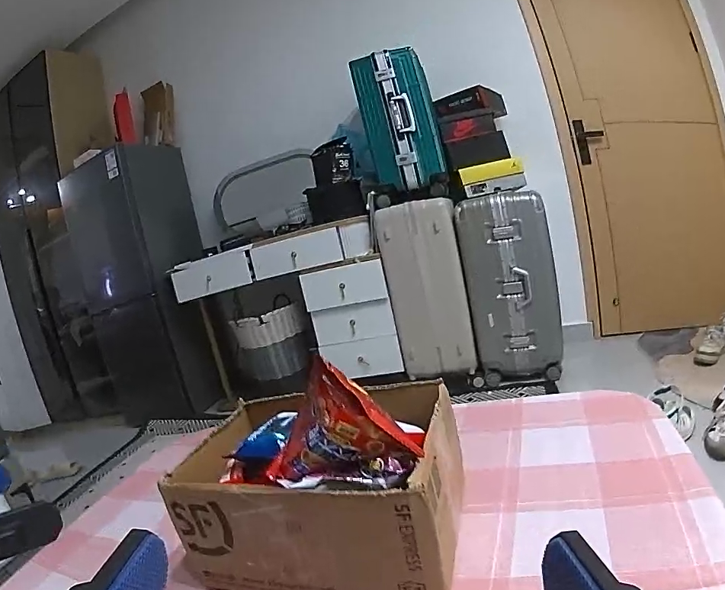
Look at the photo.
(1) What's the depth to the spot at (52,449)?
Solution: It's roughly 2.275 meters from the lens.
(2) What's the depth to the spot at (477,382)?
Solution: It's roughly 1.864 meters from the lens.
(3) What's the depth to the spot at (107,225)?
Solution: It's roughly 2.161 meters from the lens.
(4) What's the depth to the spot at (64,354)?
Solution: It's roughly 2.537 meters from the lens.
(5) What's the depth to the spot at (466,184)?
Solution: It's roughly 1.888 meters from the lens.
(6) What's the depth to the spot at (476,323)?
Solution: It's roughly 1.853 meters from the lens.
